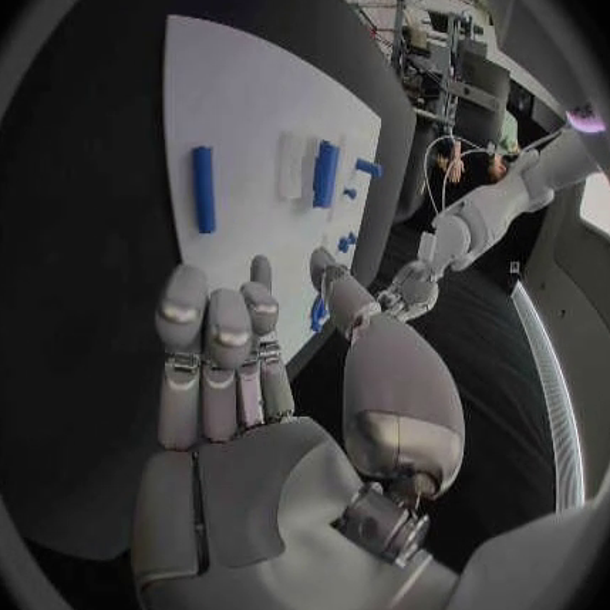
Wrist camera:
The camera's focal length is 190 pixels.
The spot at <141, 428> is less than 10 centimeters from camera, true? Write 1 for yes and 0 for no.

0

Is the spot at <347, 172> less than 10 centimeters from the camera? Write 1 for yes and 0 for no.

0

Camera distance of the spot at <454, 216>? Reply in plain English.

Maybe 31.7 centimeters.

